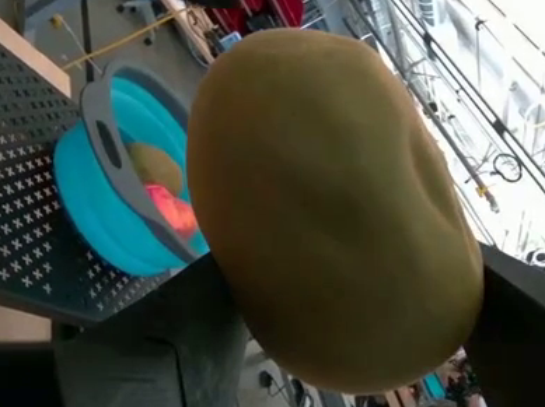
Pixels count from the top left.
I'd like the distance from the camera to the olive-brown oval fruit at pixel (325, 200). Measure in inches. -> It's 2.9 in away.
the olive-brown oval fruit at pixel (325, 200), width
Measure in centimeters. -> Roughly 4.5 cm.
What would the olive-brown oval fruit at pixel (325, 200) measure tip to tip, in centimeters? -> It measures roughly 6.7 cm.
